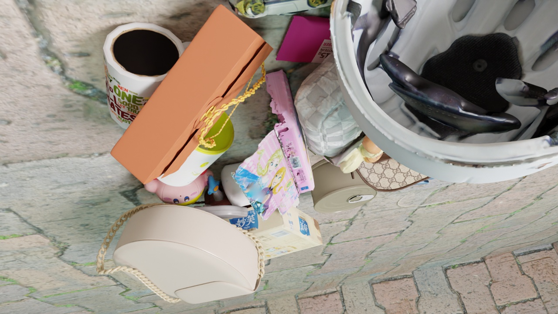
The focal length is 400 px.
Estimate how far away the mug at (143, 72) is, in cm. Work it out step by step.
Opposite edges: (172, 33), (111, 117)
Actual size ≈ 11.0 cm
Size in the image = √((172 − 111)² + (117 − 33)²) = 104 px
Depth = focal length × actual size ÷ size in the image = 400 × 11.0 ÷ 104 = 42.3 cm
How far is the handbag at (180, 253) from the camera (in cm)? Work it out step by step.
Opposite edges: (110, 228), (258, 287)
Actual size ≈ 25.1 cm
Size in the image = √((258 − 110)² + (287 − 228)²) = 159 px
Depth = focal length × actual size ÷ size in the image = 400 × 25.1 ÷ 159 = 63.1 cm
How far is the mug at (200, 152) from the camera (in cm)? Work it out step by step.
Opposite edges: (168, 185), (232, 122)
Actual size ≈ 12.1 cm
Size in the image = √((232 − 168)² + (185 − 122)²) = 90 px
Depth = focal length × actual size ÷ size in the image = 400 × 12.1 ÷ 90 = 53.8 cm
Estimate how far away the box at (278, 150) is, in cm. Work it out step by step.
Opposite edges: (265, 75), (298, 198)
Actual size ≈ 18.0 cm
Size in the image = √((298 − 265)² + (198 − 75)²) = 127 px
Depth = focal length × actual size ÷ size in the image = 400 × 18.0 ÷ 127 = 56.7 cm
